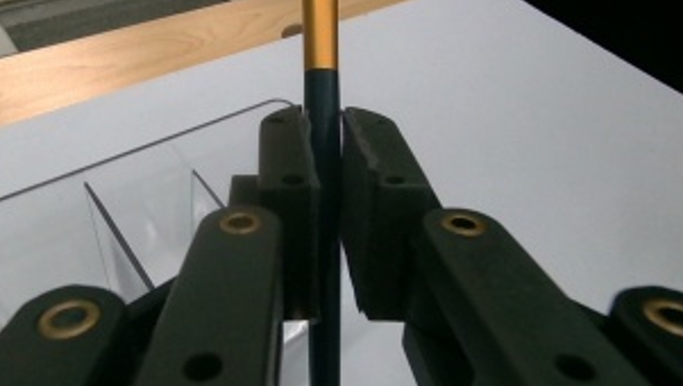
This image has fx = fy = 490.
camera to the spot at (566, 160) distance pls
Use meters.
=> Estimated at 0.39 m.
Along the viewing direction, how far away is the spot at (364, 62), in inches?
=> Depth: 16 in.
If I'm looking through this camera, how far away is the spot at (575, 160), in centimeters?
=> I'd say 39 cm.
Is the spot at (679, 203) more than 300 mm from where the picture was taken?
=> yes
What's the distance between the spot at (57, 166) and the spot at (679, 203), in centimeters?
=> I'd say 43 cm.
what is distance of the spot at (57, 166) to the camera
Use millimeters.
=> 277 mm, roughly.
